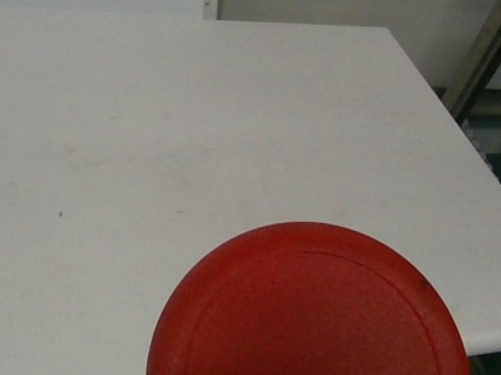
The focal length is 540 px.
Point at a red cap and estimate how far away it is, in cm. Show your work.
Location: (309, 370)
Endpoints: (148, 362), (467, 362)
Size in the image = 467 - 148 = 319 px
Real size: about 3.8 cm
Distance = focal length * real size / size in the image = 540 * 3.8 / 319 = 6.4 cm
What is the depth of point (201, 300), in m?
0.063
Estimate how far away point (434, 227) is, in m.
0.522
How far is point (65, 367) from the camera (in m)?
0.365
